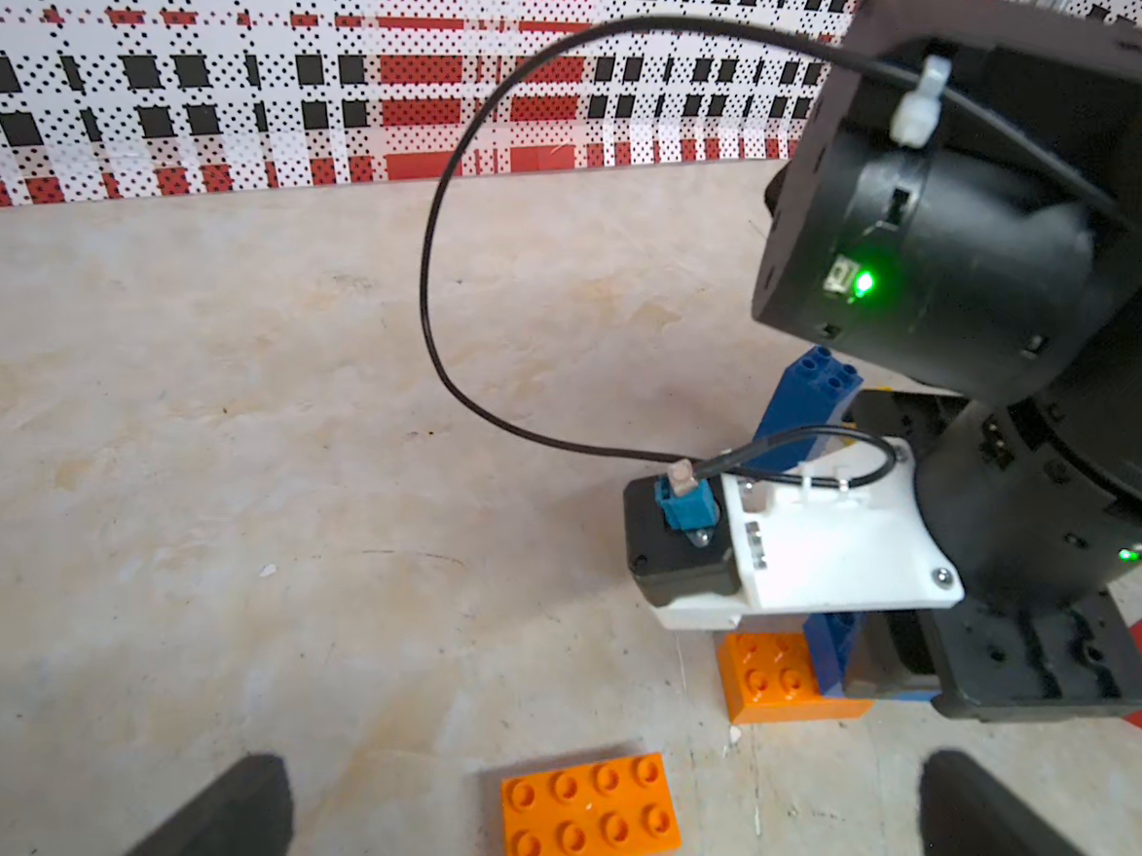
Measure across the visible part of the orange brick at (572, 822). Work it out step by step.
True size: about 6.3 cm
Endpoints: (504, 837), (672, 802)
Size in the image = sqrt((672 - 504)^2 + (837 - 802)^2) = 172 px
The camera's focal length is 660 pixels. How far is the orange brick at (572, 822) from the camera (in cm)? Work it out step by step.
Depth = focal length * true size / size in the image = 660 * 6.3 / 172 = 24.2 cm
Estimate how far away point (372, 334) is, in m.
0.41
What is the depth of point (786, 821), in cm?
26.8
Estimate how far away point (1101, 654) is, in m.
0.19
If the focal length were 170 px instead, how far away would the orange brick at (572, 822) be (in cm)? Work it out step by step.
Depth = focal length * true size / size in the image = 170 * 6.3 / 172 = 6.2 cm
